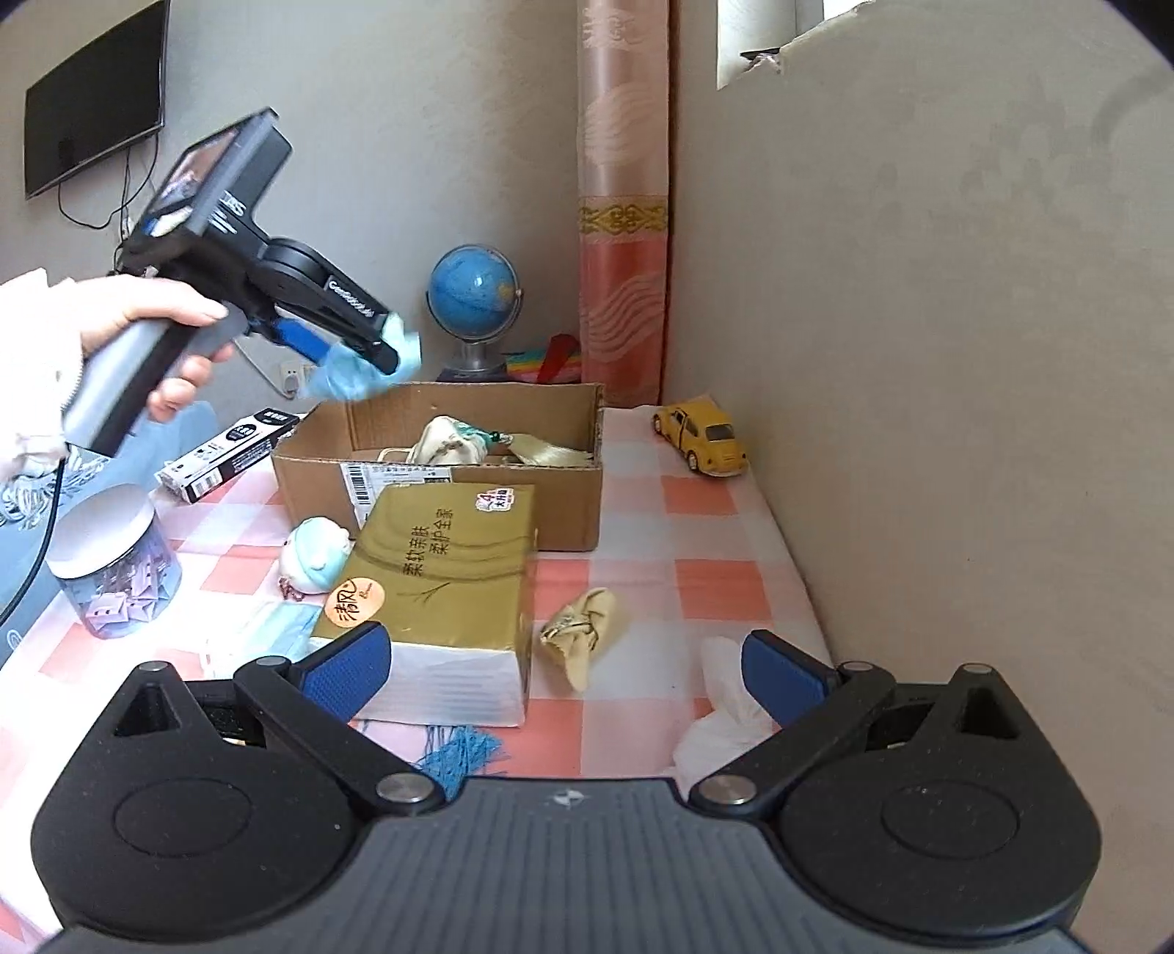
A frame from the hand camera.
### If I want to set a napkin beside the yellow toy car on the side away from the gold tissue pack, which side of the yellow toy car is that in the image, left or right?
right

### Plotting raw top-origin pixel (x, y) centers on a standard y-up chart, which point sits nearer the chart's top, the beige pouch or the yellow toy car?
the beige pouch

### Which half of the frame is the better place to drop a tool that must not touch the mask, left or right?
right

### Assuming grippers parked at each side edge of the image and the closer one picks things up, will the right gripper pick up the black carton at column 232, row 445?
no

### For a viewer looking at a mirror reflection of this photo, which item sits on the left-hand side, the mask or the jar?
the mask

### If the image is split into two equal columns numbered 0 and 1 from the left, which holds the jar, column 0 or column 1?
column 0

